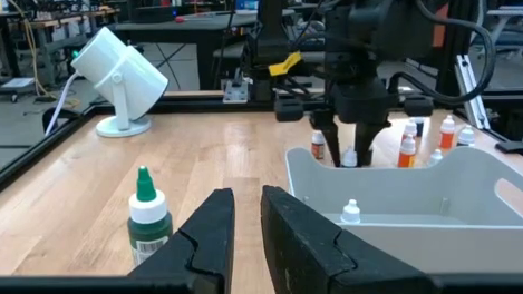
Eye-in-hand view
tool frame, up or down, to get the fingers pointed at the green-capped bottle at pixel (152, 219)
down

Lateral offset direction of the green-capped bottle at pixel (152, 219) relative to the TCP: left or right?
left

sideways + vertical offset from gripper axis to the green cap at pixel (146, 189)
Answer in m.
left 0.057, down 0.072

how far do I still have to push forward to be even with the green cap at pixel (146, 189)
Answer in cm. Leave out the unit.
13.4

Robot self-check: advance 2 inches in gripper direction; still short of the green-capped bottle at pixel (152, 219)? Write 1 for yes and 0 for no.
1

